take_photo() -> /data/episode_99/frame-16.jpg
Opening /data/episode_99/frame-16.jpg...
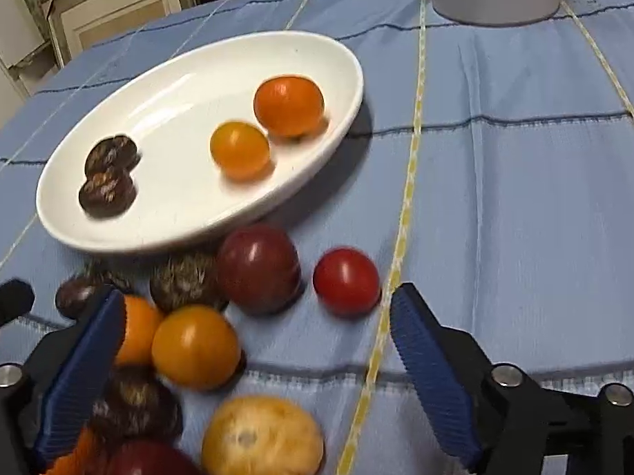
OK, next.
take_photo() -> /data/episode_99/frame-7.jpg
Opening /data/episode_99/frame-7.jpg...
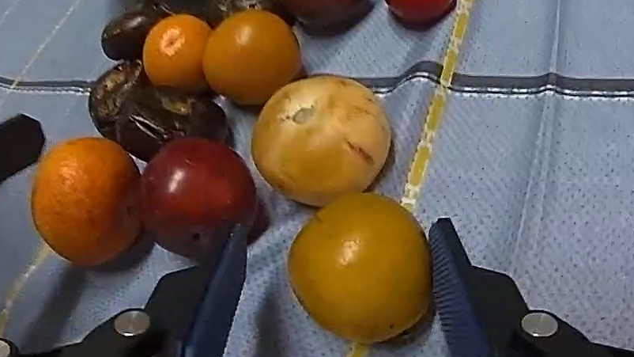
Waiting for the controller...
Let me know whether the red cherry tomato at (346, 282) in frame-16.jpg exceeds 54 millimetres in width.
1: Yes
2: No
2

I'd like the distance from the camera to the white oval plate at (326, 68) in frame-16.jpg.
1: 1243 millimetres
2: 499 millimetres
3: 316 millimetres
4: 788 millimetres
3

